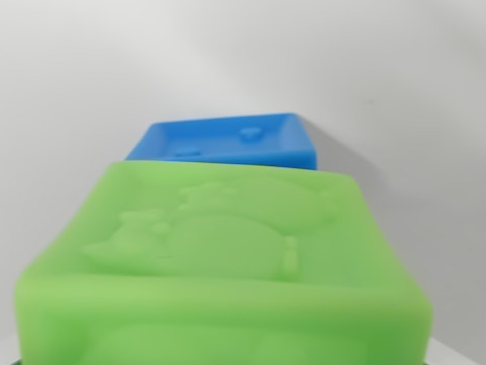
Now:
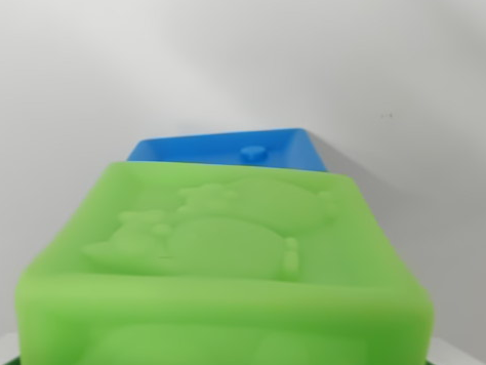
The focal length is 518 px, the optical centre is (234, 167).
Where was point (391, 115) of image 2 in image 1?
[371, 102]
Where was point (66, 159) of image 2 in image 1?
[87, 140]
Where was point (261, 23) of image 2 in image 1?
[258, 21]
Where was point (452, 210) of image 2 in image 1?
[426, 186]
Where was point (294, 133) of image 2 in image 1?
[287, 117]
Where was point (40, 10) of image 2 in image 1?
[66, 10]
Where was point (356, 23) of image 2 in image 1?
[340, 21]
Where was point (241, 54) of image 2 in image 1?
[241, 48]
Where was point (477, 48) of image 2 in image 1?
[445, 43]
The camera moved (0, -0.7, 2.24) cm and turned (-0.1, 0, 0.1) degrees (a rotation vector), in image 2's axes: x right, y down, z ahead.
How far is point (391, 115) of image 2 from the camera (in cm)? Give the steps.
Match in image 1: (371, 102)
Lens distortion: small
Corrected for the turn = (371, 102) rotated by (0.1, 0, -0.1) degrees = (371, 101)
Shift in x = 371 - 391 = -20 px
Pixels from centre = 371 - 234 = 137 px
Depth = (focal length × move right - pixels from centre × move ahead) / shift = (518 × 0 - 137 × 2.24) / (-20) = (0 - 306.88) / (-20) = -306.88 / (-20) = 15.3 cm
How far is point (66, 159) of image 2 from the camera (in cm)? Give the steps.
Match in image 1: (87, 140)
Lens distortion: small
Corrected for the turn = (87, 140) rotated by (0.1, 0, -0.1) degrees = (87, 139)
Shift in x = 87 - 66 = 21 px
Pixels from centre = 87 - 234 = -147 px
Depth = (focal length × move right - pixels from centre × move ahead) / shift = (518 × 0 - (-147) × 2.24) / 21 = (0 - (-329.28)) / 21 = 329.28 / 21 = 15.7 cm
